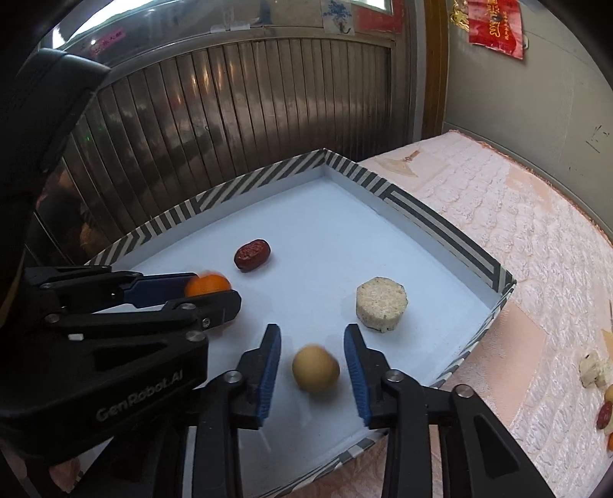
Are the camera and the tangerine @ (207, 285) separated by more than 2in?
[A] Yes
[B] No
[A] Yes
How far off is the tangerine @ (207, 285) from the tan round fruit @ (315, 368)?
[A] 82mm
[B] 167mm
[A] 82mm
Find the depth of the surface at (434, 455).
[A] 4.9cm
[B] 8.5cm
[B] 8.5cm
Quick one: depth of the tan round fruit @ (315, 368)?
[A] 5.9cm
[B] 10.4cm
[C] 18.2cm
[B] 10.4cm
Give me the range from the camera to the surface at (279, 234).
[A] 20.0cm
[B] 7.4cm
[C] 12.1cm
[A] 20.0cm
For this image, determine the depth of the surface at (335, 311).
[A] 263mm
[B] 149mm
[B] 149mm
